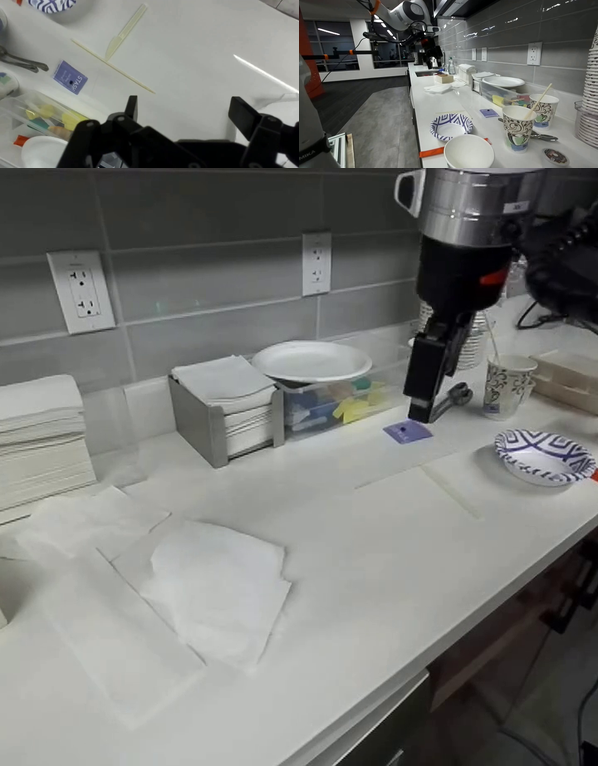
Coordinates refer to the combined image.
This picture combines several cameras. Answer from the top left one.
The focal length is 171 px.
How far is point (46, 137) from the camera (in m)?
0.360
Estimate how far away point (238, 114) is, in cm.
14.4
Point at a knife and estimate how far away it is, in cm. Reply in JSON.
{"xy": [123, 34], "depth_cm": 35.2}
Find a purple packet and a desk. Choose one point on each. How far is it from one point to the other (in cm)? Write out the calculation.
Purple packet: at (70, 77), depth ≈ 42.7 cm
Desk: at (186, 58), depth ≈ 34.5 cm
Difference across the image ≈ 27.4 cm
Depth difference = 42.7 - 34.5 = 8.2 cm
Straight-line distance = √(difference across the image² + depth difference²) = √(27.4² + 8.2²) = 28.6 cm
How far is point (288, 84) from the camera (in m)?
0.322
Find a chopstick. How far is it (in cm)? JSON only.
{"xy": [116, 69], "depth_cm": 39.1}
